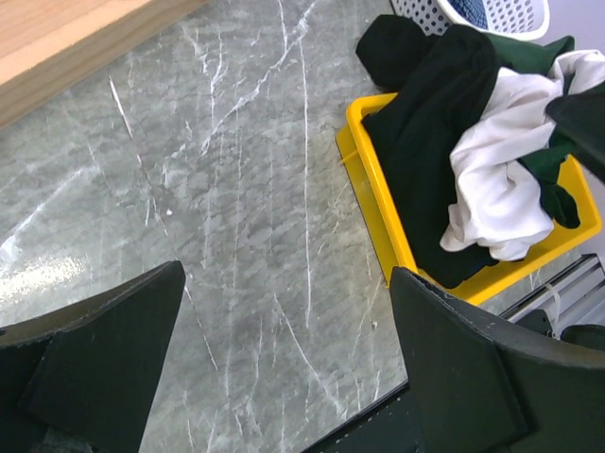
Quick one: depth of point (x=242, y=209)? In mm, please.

It's roughly 368 millimetres from the lens.

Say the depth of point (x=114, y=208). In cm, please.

Depth: 32 centimetres.

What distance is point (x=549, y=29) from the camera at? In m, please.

Its depth is about 0.57 metres.

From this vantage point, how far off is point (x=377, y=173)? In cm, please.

Roughly 37 centimetres.

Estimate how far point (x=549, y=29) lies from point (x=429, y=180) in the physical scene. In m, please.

Looks like 0.42 metres.

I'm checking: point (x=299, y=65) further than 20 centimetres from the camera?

Yes

